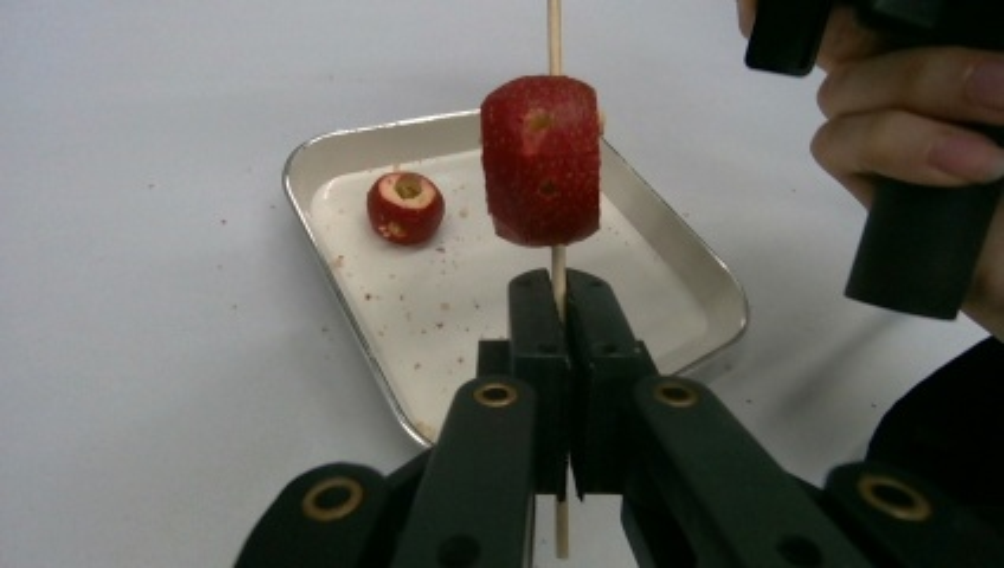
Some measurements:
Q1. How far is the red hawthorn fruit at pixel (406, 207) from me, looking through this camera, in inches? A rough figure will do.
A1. Its depth is about 7 in.

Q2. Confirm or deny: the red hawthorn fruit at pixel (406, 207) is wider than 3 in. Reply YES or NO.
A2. NO

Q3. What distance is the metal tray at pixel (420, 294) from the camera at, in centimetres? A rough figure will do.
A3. It's 19 cm away.

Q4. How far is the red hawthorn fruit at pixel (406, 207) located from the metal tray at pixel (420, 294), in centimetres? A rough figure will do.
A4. That's roughly 3 cm.

